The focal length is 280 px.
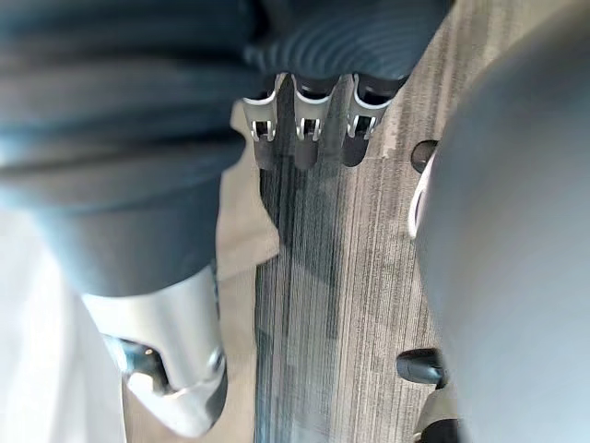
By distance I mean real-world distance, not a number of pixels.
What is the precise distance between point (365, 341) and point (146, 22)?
736 millimetres

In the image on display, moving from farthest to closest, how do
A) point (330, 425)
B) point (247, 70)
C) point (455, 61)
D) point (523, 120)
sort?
point (330, 425), point (455, 61), point (523, 120), point (247, 70)

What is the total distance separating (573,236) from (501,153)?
0.130 ft

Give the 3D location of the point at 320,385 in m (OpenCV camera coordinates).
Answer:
(0.089, 0.414, 0.756)

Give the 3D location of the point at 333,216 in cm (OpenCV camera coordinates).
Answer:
(11.0, -3.9, 67.3)

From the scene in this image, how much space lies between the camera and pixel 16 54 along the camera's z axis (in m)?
0.038

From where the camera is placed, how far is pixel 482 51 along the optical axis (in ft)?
1.665

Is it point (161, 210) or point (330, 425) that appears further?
point (330, 425)

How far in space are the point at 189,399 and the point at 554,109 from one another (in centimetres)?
14.7

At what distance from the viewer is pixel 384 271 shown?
2.086 feet

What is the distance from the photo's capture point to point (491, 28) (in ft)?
1.634

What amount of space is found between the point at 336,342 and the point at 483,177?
0.681 meters

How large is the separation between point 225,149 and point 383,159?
23.72 inches

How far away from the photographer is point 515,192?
0.098m

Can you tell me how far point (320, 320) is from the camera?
28.74 inches

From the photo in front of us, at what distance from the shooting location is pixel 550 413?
87mm

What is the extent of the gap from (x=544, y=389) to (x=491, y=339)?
0.020 meters

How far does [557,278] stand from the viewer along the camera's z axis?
0.085m

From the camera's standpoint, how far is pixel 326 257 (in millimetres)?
697

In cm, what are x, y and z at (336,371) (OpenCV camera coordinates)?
(12.7, 36.3, 72.9)

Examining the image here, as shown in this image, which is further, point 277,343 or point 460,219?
point 277,343

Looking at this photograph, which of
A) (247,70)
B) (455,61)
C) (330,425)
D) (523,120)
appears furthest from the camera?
(330,425)
